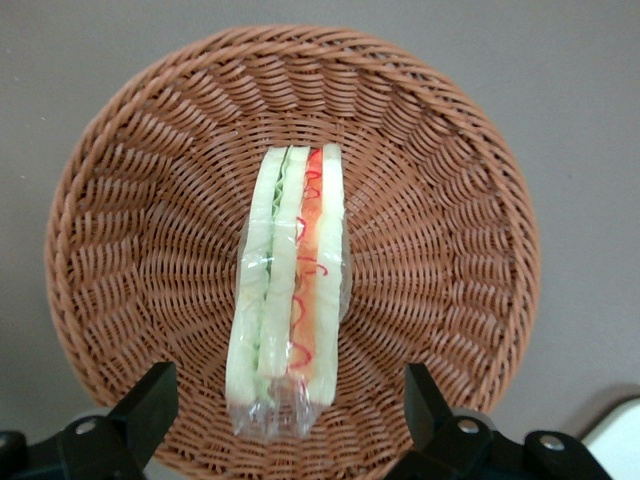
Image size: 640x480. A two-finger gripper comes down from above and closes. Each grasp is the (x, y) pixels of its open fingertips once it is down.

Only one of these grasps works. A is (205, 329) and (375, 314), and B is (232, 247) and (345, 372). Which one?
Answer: A

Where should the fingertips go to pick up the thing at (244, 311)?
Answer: [[204, 305], [375, 318]]

